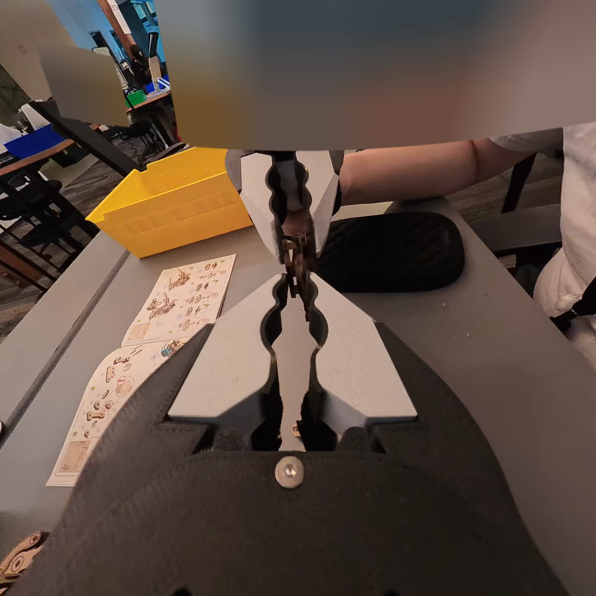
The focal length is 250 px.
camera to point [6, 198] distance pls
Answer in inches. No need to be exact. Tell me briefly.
65 inches from the camera.
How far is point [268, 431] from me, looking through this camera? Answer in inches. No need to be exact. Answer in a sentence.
It's 8 inches away.
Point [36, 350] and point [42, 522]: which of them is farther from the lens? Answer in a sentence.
Point [36, 350] lies farther out.
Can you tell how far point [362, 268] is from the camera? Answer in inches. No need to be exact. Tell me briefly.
Depth: 11 inches.
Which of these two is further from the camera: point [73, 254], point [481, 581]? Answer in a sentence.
I'd go with point [73, 254].
